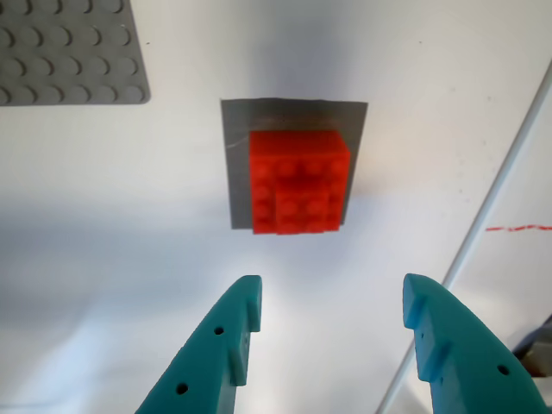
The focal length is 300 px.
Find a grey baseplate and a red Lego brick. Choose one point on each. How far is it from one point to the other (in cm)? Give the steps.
Grey baseplate: pixel (70, 52), depth ≈ 8.2 cm
Red Lego brick: pixel (297, 167), depth ≈ 8.7 cm
Gap across the image ≈ 6.9 cm
Depth gap = 8.7 - 8.2 = 0.5 cm
Straight-line distance = √(gap across the image² + depth gap²) = √(6.9² + 0.5²) = 6.9 cm
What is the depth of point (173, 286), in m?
0.141
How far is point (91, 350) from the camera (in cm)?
16.7
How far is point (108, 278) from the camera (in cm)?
13.5
